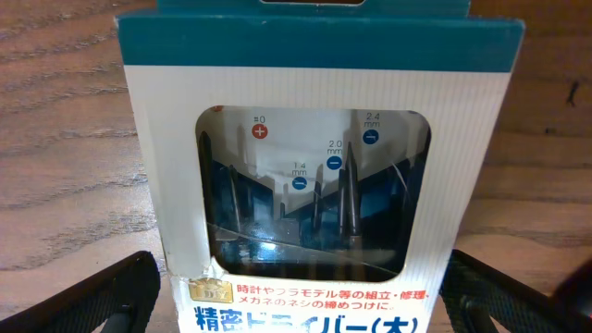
How much do the fingers need to go left or right to get in line with the windowed screwdriver box located at (x=314, y=176) (centimetres)? Format: JSON Positive means left. Answer: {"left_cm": -0.6}
Looking at the wrist feed, should the fingers be moved up or down to point at the windowed screwdriver box located at (x=314, y=176)? Format: JSON Answer: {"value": "up"}
